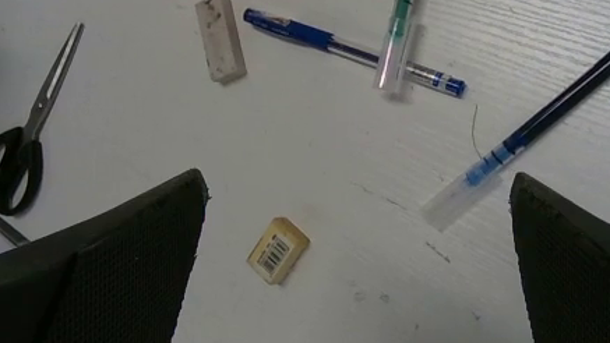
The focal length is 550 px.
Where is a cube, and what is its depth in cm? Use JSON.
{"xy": [278, 248], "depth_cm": 31.1}
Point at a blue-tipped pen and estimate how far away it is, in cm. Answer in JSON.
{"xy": [547, 122], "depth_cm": 26.7}
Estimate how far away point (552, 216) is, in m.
0.114
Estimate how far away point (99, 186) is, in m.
0.388
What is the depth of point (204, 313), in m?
0.343
